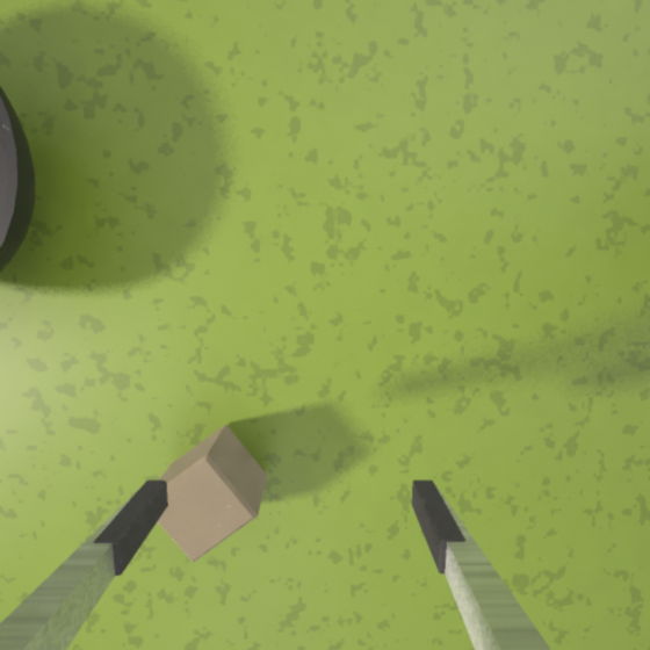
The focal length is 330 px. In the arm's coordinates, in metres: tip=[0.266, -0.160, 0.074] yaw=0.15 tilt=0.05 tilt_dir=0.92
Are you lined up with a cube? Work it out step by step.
Cube: pixel (211, 493)
Where the gripper would land: (296, 425)
Offset right in the image ≈ -0.033 m
Offset up in the image ≈ -0.014 m
Image right, in the arm's axes = (cos(yaw), sin(yaw)) = (cos(0.15), sin(0.15)) = (0.989, 0.149)
Image up, in the arm's axes = (-sin(yaw), cos(yaw)) = (-0.149, 0.989)
Move = offset right × image right + offset up × image up = -0.033 × (0.989, 0.149) + (-0.014) × (-0.149, 0.989) = (-0.031, -0.019) m
Target = tip + move = (0.266, -0.160) + (-0.031, -0.019) = (0.235, -0.179) m
Distance to move = √((-0.031)² + (-0.019)²) = 0.036 m
Lined up (within 0.02 m)? 0.036 ≥ 0.02, so no
